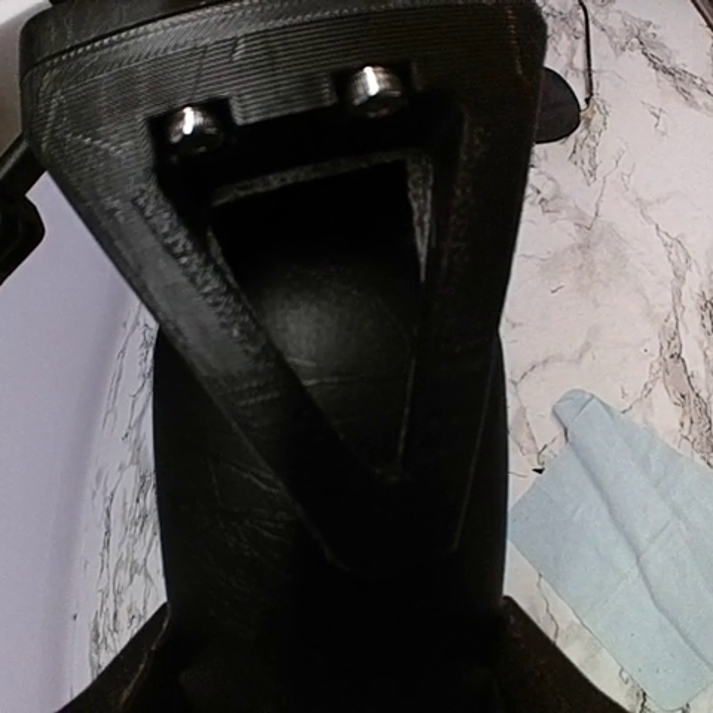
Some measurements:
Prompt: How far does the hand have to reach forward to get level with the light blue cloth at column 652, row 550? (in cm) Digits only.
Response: 7.1

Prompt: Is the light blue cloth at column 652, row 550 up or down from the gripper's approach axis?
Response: down

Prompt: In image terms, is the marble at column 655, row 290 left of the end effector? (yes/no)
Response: no

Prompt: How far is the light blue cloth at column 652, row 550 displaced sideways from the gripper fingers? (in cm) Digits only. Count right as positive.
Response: 14.2

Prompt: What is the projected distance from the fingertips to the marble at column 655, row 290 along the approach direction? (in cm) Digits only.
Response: 15.3

